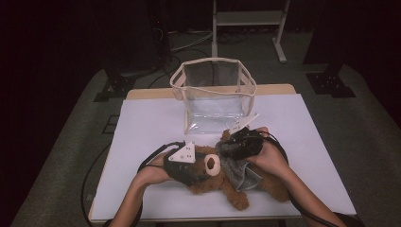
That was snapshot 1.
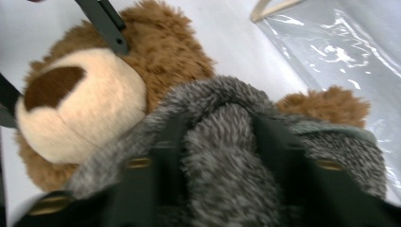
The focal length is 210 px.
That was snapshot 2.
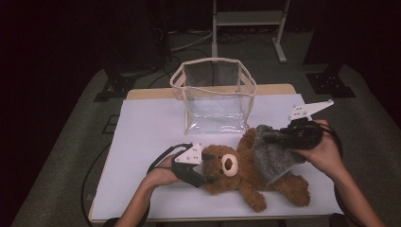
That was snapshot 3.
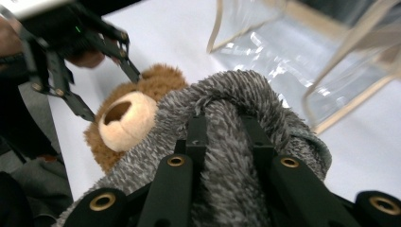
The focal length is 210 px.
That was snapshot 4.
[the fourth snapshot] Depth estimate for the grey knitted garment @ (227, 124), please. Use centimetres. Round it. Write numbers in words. nine centimetres
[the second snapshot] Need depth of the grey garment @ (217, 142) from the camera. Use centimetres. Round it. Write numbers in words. eight centimetres
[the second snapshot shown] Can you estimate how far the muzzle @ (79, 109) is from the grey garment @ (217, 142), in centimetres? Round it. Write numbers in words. six centimetres
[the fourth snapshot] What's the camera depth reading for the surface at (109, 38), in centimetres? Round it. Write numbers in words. twenty-four centimetres
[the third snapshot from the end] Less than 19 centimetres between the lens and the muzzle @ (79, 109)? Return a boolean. true
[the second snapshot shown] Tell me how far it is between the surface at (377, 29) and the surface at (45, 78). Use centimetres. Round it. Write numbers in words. thirty-two centimetres
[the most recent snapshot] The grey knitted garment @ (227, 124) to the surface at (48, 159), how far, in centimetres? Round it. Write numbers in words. forty-six centimetres
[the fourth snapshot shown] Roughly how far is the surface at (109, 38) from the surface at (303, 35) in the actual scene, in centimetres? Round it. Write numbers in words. thirty-six centimetres
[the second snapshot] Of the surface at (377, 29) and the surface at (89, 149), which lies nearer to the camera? the surface at (89, 149)
